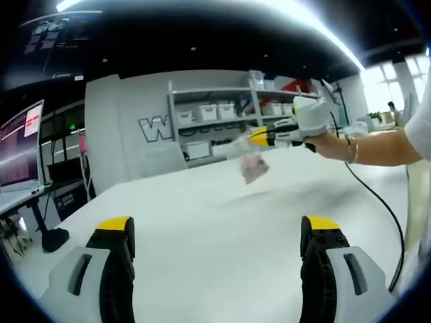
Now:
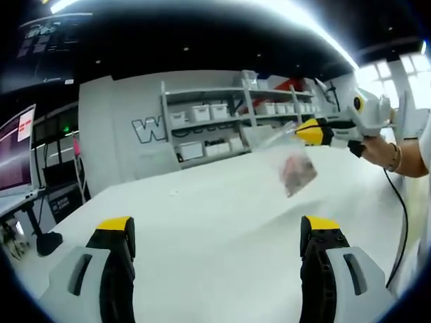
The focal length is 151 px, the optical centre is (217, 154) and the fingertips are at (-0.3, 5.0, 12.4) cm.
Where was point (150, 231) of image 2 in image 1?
[151, 230]
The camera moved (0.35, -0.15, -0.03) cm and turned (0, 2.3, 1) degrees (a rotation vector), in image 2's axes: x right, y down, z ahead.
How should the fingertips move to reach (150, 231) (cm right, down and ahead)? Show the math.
In image 1: (151, 230)
Lens distortion: too large to triangulate
Depth by eye ≈ 26.3 cm
Right of the camera ≈ -14.0 cm
Down from the camera ≈ 16.1 cm
From the fingertips = (right, down, depth) − fingertips = (-14.0, 16.1, 26.3) − (-0.3, 5.0, 12.4) = (-13.7, 11.1, 13.9) cm
Would the fingertips close on that exact spot? no
